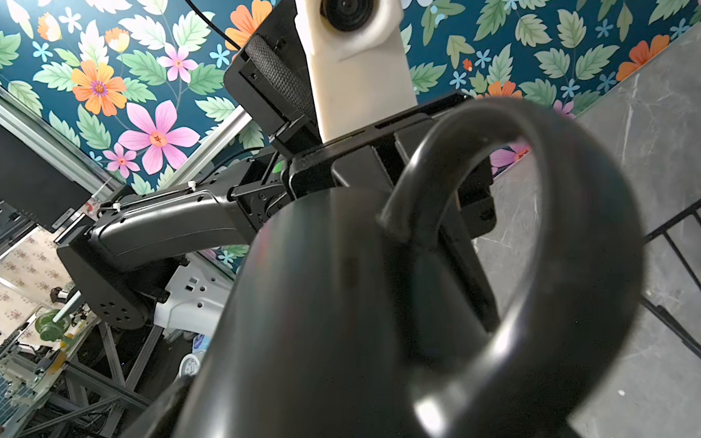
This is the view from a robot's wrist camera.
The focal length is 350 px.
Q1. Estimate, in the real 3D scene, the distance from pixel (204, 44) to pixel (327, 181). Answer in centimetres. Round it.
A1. 54 centimetres

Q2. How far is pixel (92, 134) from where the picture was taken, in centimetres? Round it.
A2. 63 centimetres

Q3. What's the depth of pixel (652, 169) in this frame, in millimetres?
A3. 454 millimetres

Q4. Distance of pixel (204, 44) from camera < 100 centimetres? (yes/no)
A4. yes

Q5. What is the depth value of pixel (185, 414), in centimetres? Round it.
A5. 7 centimetres

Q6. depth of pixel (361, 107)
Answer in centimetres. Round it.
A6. 16 centimetres

